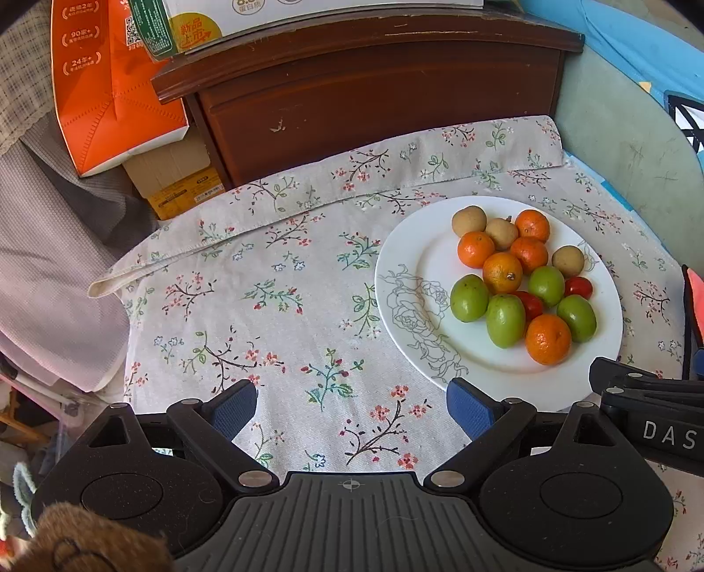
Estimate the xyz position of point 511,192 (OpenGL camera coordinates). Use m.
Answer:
(0.172, 0.121, -0.312)

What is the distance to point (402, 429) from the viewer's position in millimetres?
194

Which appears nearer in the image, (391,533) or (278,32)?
(391,533)

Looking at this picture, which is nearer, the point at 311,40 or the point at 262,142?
the point at 311,40

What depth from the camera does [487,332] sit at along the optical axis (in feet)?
0.713

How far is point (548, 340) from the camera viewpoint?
181mm

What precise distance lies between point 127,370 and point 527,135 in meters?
0.501

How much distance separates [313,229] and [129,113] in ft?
0.907

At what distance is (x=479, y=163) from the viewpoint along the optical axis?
1.089ft

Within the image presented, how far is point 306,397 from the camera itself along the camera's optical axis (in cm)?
21.4

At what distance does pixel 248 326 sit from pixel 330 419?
100mm

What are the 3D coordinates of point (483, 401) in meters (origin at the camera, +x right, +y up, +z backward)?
(0.048, -0.036, -0.111)

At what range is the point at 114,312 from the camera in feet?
1.388

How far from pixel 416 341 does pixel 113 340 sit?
50.2 cm

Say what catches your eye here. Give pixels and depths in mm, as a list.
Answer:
- grey rose drawing (409, 308): 227 mm
- flower-printed cloth (273, 299): 259 mm

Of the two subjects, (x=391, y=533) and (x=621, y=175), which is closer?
(x=391, y=533)

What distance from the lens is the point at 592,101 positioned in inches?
11.08

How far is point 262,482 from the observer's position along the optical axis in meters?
0.059
